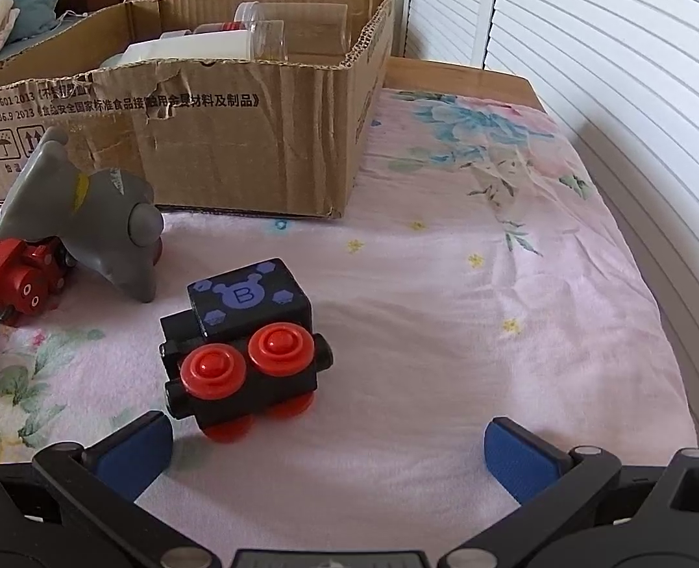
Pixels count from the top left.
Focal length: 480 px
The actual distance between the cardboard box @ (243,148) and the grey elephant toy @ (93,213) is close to 3 inches.
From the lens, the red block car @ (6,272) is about 7 inches away.
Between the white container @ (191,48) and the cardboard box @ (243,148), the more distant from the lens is the white container.
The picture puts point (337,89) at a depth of 7 inches.
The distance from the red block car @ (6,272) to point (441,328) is 7 inches.
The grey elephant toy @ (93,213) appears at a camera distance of 6 inches.
